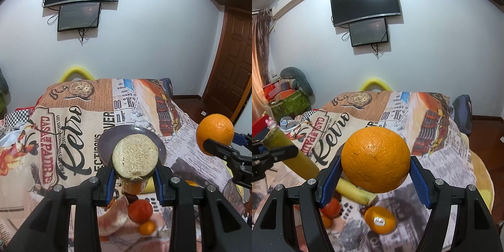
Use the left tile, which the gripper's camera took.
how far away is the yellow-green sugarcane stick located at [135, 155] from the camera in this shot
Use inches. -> 3.7 inches.
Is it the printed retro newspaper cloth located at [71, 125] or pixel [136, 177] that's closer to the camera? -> Pixel [136, 177].
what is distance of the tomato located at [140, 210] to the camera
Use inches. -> 7.1 inches.
